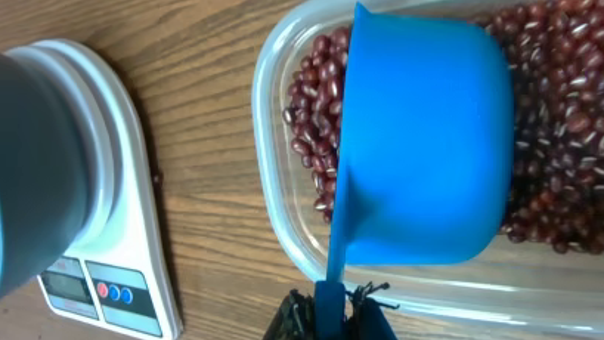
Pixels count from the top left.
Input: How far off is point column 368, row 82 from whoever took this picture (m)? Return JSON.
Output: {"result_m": 0.121}
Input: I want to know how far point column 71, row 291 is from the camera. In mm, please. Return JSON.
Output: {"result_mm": 406}
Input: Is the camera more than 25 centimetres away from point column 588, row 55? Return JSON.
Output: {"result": false}
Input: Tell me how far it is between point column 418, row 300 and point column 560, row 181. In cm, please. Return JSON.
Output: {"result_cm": 6.7}
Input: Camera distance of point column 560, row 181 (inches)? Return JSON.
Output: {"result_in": 6.6}
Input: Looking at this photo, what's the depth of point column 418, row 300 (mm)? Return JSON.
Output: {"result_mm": 169}
